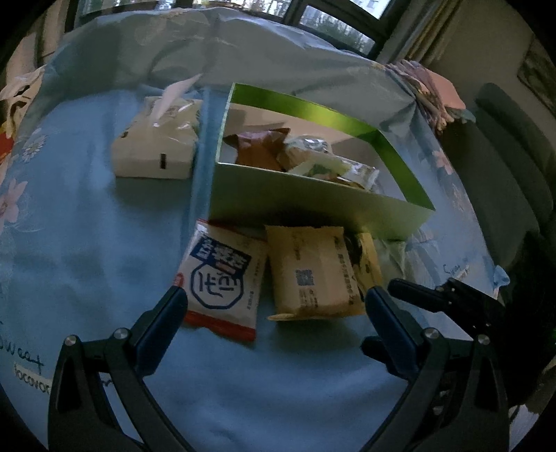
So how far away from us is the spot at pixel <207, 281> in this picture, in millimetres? Roughly 150 mm.
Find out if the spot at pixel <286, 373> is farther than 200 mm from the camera Nope.
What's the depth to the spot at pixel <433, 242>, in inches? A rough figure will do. Roughly 12 in.
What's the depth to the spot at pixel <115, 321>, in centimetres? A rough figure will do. Roughly 11 cm.
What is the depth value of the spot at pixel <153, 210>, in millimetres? Roughly 174 mm.
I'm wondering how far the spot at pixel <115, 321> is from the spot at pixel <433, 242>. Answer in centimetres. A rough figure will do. Roughly 44 cm.
